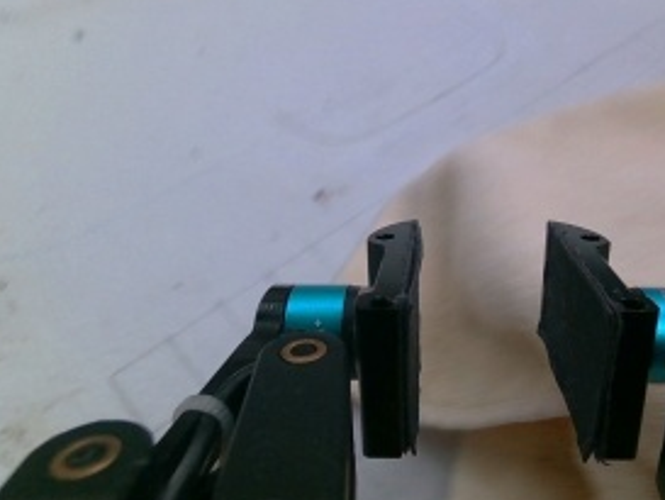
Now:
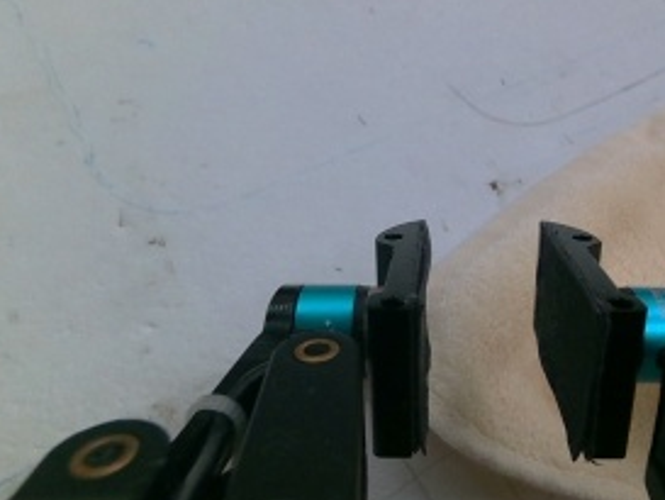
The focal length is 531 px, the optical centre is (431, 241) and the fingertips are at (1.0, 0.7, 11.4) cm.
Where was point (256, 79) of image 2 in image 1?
[91, 125]
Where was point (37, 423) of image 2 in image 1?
out of view
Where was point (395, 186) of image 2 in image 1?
[232, 207]
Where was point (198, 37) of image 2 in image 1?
[28, 92]
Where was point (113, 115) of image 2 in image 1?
out of view
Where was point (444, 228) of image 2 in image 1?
[275, 238]
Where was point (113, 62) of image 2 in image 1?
out of view
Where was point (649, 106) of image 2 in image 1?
[459, 109]
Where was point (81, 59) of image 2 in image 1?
out of view
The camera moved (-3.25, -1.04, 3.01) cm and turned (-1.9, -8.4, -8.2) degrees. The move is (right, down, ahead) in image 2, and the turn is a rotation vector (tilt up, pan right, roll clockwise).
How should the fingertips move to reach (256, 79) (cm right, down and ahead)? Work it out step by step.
Match in image 1: (91, 125)
Lens distortion: too large to triangulate
Depth by eye ≈ 20.8 cm
Right of the camera = (x - centre x) · depth / focal length = (256 - 431) · 20.8 / 531 = -6.9 cm
Down from the camera = (y - centre y) · depth / focal length = (79 - 241) · 20.8 / 531 = -6.3 cm
Offset = (right, down, depth) - fingertips = (-6.9, -6.3, 20.8) - (1.0, 0.7, 11.4) = (-7.9, -7.0, 9.4) cm
Between the fingers? no
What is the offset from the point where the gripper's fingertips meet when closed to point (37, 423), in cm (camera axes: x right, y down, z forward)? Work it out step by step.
Match in image 1: out of view, so can't triangulate
Depth by eye ≈ 13.1 cm
Right of the camera = (x - centre x) · depth / focal length = (37 - 431) · 13.1 / 531 = -9.7 cm
Down from the camera = (y - centre y) · depth / focal length = (423 - 241) · 13.1 / 531 = 4.5 cm
Offset = (right, down, depth) - fingertips = (-9.7, 4.5, 13.1) - (1.0, 0.7, 11.4) = (-10.7, 3.8, 1.7) cm
Between the fingers? no
